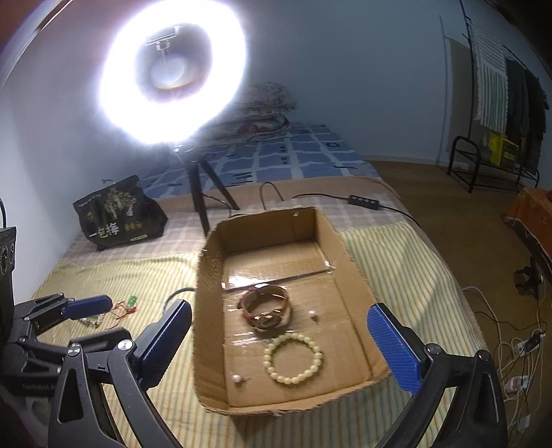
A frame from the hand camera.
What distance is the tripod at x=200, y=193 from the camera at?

About 385 millimeters.

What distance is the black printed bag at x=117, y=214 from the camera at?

About 380 millimeters.

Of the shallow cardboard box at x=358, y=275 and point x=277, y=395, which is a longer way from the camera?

The shallow cardboard box at x=358, y=275.

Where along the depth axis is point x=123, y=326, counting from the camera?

About 246 millimeters.

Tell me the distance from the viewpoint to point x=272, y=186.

About 543 millimeters.

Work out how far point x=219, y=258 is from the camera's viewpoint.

About 318 millimeters.

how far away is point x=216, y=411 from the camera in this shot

About 118 millimeters.

